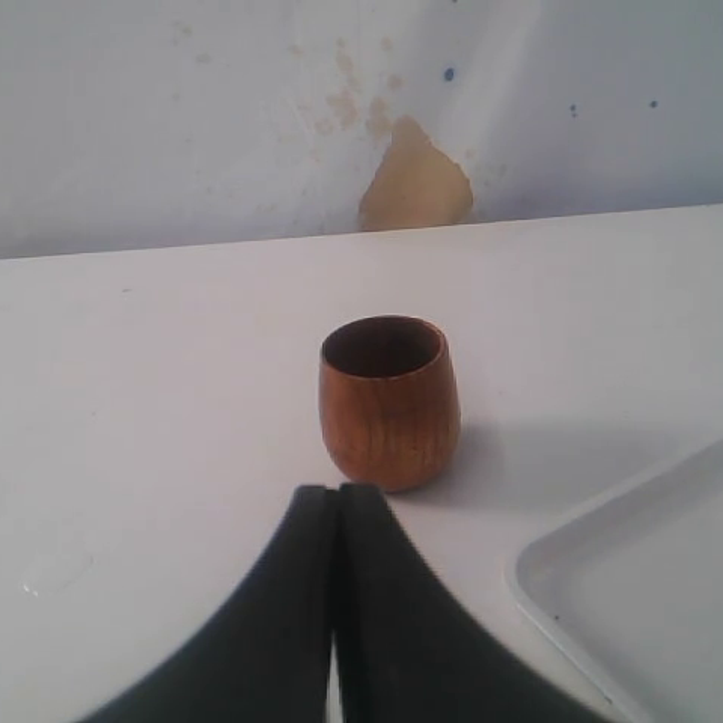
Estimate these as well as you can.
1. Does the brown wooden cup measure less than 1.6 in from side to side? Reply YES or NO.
NO.
